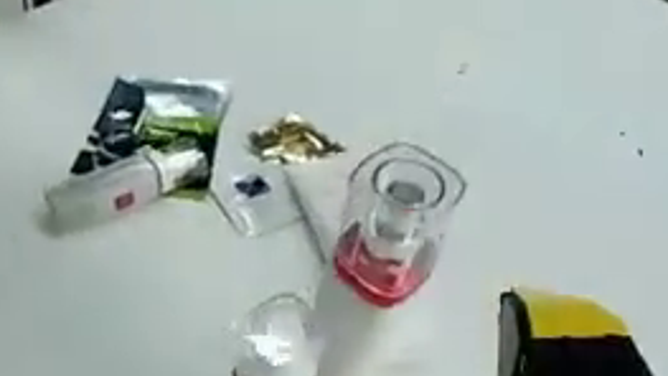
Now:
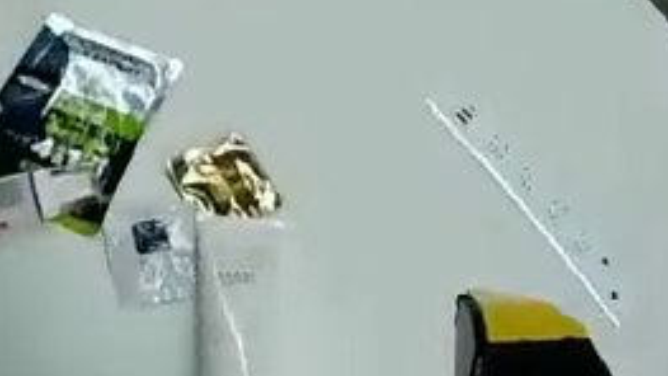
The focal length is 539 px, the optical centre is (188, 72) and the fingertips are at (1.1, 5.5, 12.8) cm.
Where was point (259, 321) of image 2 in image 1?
[361, 219]
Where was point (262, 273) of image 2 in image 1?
[351, 188]
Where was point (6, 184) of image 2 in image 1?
[127, 164]
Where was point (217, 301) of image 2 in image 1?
[321, 216]
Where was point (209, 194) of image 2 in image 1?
[286, 152]
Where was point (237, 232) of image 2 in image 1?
[318, 170]
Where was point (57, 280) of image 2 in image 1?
[183, 232]
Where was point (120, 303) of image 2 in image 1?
[242, 234]
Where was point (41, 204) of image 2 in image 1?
[160, 171]
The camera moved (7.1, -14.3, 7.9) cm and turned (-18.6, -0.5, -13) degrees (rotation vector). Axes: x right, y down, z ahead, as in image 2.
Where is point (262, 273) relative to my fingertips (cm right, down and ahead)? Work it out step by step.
Same point in image 1: (351, 188)
Lens distortion: small
Without the rotation = (351, 188) rotated by (18.6, 0.5, 13) degrees = (342, 46)
Shift in y = 46 - 273 = -227 px
Pixels from centre = 46 - 72 = -26 px
Depth = (focal length × move down - pixels from centre × move ahead) / shift = (539 × (-14.3) - (-26) × 7.9) / (-227) = (-7707.7 - (-205.4)) / (-227) = -7502.3 / (-227) = 33.0 cm
Right of the camera ≈ 4.8 cm
Down from the camera ≈ 13.0 cm
From the fingertips = (right, down, depth) - fingertips = (4.8, 13.0, 33.0) - (1.1, 5.5, 12.8) = (3.7, 7.5, 20.2) cm
Between the fingers? no
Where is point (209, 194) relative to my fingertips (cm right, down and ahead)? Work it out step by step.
Same point in image 1: (286, 152)
Lens distortion: small
Without the rotation = (286, 152) rotated by (18.6, 0.5, 13) degrees = (290, -2)
Shift in y = -2 - 194 = -196 px
Pixels from centre = -2 - 72 = -74 px
Depth = (focal length × move down - pixels from centre × move ahead) / shift = (539 × (-14.3) - (-74) × 7.9) / (-196) = (-7707.7 - (-584.6)) / (-196) = -7123.1 / (-196) = 36.3 cm
Right of the camera ≈ 1.4 cm
Down from the camera ≈ 8.4 cm
From the fingertips = (right, down, depth) - fingertips = (1.4, 8.4, 36.3) - (1.1, 5.5, 12.8) = (0.3, 2.9, 23.5) cm
Between the fingers? no
